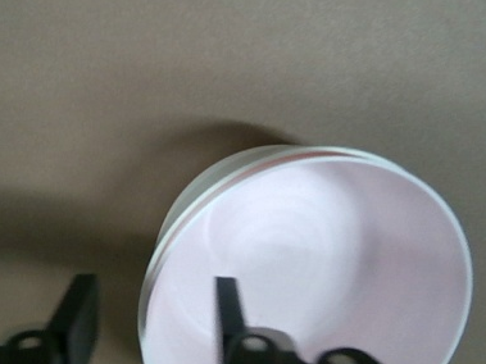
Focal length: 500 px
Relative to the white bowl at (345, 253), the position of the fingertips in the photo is lower.
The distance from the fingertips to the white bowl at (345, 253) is 9 cm.
